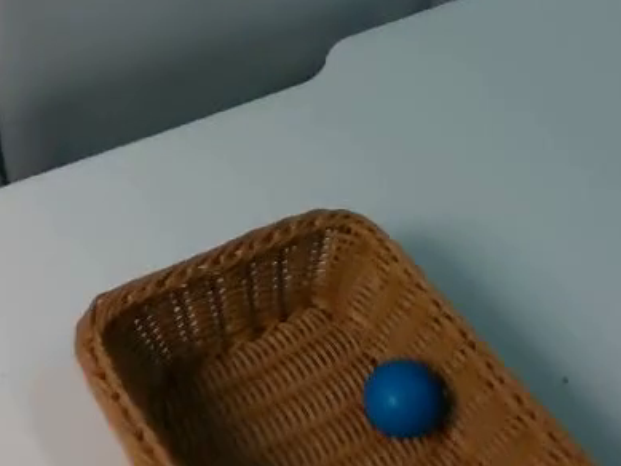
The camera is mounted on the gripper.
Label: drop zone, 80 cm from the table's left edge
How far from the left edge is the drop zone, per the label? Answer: 80 cm
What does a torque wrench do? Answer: It tightens a bolt or nut to a set torque.
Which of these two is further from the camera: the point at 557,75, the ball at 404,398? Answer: point at 557,75
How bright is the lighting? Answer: Rather dim
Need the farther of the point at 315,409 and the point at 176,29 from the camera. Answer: point at 176,29
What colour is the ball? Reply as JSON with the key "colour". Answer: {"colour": "blue"}
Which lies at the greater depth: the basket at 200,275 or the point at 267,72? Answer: point at 267,72
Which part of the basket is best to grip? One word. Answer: Rim
